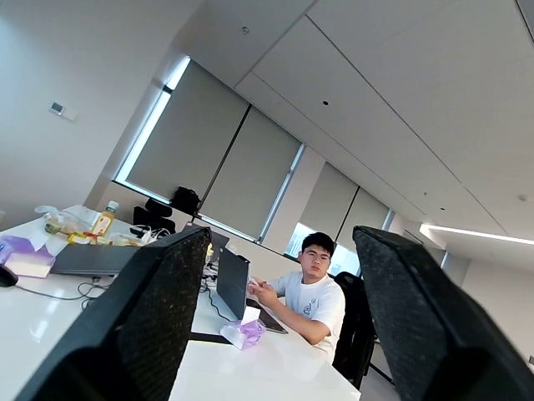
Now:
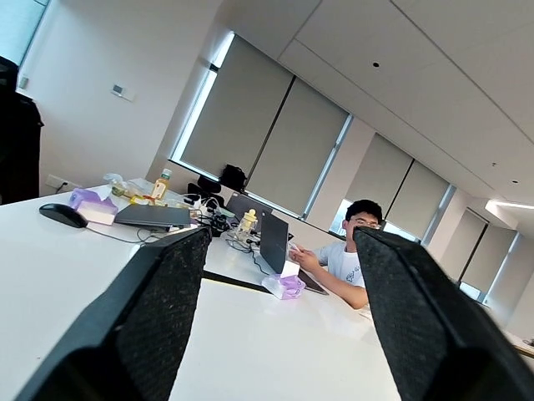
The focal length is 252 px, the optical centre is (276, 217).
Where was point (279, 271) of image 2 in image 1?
[239, 316]
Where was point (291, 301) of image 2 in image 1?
[252, 348]
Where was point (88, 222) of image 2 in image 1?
[17, 278]
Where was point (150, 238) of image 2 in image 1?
[94, 289]
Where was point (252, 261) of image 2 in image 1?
[208, 303]
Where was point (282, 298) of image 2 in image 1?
[242, 348]
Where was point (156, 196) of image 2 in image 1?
[98, 232]
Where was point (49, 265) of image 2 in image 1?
out of view
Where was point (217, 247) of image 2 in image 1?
hidden
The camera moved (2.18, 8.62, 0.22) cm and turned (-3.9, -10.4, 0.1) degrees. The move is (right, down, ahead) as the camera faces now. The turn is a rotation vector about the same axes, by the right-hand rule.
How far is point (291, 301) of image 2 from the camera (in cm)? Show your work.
In image 1: (252, 348)
Lens distortion: small
Without the rotation = (252, 348) rotated by (3.9, 10.4, -0.1) degrees = (298, 327)
Parallax in y = 327 − 301 = 26 px
Pixels from centre = 327 − 217 = 110 px
Depth = (focal length × move down − pixels from centre × move ahead) / parallax = (252 × 8.62 − 110 × 0.22) / 26 = (2172.24 − 24.2) / 26 = 2148.04 / 26 = 82.6 cm
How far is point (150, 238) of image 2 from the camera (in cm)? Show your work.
In image 1: (94, 289)
Lens distortion: small
Without the rotation = (94, 289) rotated by (3.9, 10.4, -0.1) degrees = (158, 265)
Parallax in y = 265 − 238 = 27 px
Pixels from centre = 265 − 217 = 48 px
Depth = (focal length × move down − pixels from centre × move ahead) / parallax = (252 × 8.62 − 48 × 0.22) / 27 = (2172.24 − 10.56) / 27 = 2161.68 / 27 = 80.1 cm
